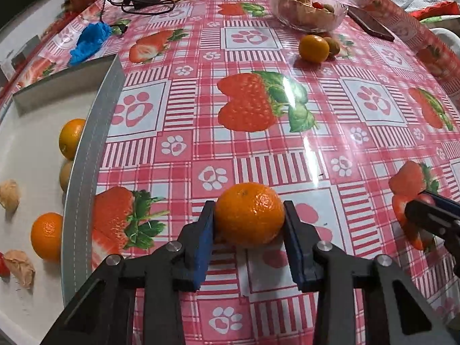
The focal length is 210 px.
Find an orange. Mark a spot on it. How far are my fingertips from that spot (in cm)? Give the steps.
Where the fingertips would meet: pixel (247, 209), depth ≈ 13.1 cm
Orange: pixel (248, 211), depth ≈ 9.9 cm
Forward = object depth − fingertip depth = 9.9 − 13.1 = -3.2 cm
Right of the fingertips ≈ 0.1 cm
Down from the fingertips ≈ -0.7 cm
Total distance = √(forward² + right² + down²) = √((-3.2)² + 0.1² + (-0.7)²) = 3.3 cm
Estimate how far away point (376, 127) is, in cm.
17.2
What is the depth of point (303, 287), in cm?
6.4
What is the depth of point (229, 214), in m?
0.10
